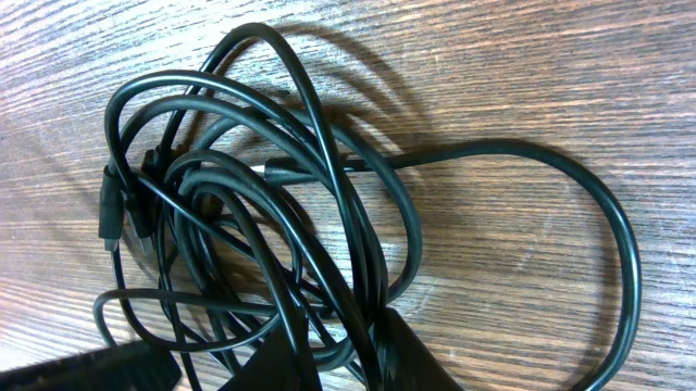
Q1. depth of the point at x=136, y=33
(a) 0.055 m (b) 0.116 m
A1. b

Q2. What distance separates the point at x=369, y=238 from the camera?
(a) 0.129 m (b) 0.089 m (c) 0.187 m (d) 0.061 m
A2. b

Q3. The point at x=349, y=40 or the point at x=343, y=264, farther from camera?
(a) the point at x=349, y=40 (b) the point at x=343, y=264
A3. b

